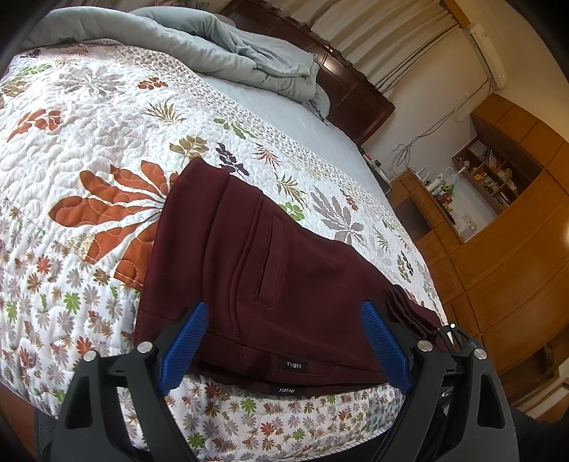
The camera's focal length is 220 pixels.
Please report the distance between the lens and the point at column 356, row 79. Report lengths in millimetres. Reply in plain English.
The point at column 356, row 79 is at a depth of 1462 mm.

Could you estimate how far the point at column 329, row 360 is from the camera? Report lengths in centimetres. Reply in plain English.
Seen from the camera, the point at column 329, row 360 lies at a depth of 18.5 cm.

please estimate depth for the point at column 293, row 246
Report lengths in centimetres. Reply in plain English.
From the viewpoint of this photo, the point at column 293, row 246 is 25.2 cm away.

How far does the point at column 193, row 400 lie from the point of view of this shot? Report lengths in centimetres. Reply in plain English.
Relative to the camera, the point at column 193, row 400 sits at a depth of 11.9 cm.

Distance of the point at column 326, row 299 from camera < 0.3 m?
yes

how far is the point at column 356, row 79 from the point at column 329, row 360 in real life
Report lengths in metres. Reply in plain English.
The 3D distance between the point at column 329, row 360 and the point at column 356, row 79 comes to 2.093 m.

